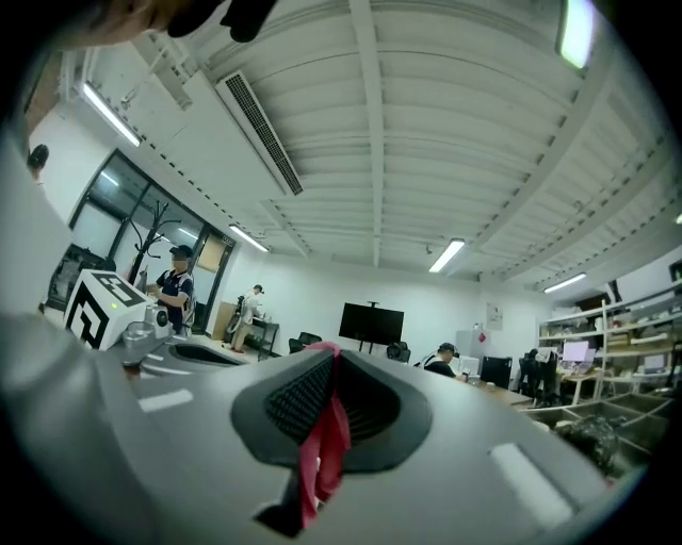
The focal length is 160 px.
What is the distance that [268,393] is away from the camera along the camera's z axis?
0.050 meters

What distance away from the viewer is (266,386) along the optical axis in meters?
0.053
